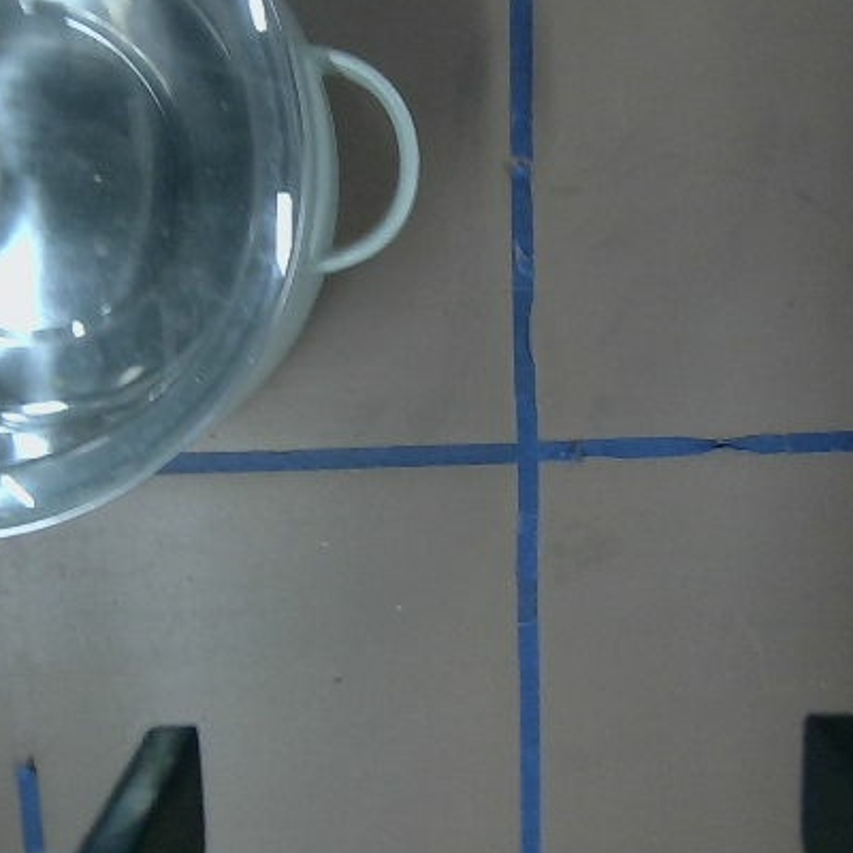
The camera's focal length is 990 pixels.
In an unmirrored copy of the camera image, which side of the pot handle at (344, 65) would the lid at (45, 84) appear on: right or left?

left

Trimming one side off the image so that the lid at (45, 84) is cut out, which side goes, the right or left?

left

